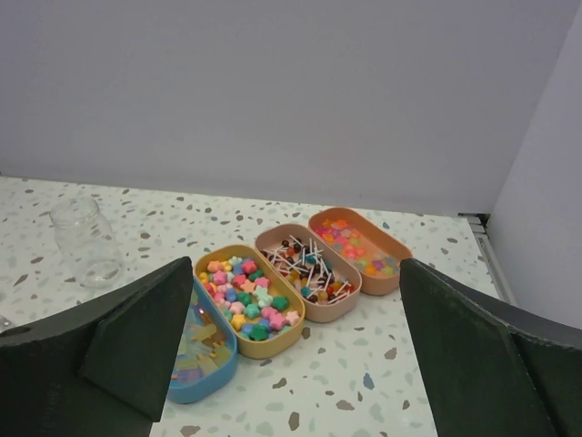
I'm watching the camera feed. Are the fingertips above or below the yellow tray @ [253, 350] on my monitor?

above

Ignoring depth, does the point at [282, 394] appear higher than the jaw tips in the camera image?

no

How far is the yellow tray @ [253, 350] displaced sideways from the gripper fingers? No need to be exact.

55 mm left

